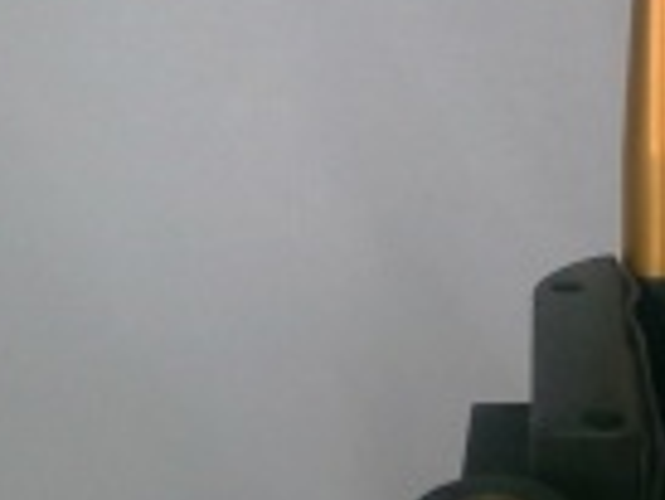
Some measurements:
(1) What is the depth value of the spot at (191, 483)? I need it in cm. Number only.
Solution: 16.8
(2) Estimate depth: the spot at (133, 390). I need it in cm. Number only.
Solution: 17.2
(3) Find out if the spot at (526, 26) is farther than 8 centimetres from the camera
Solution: yes
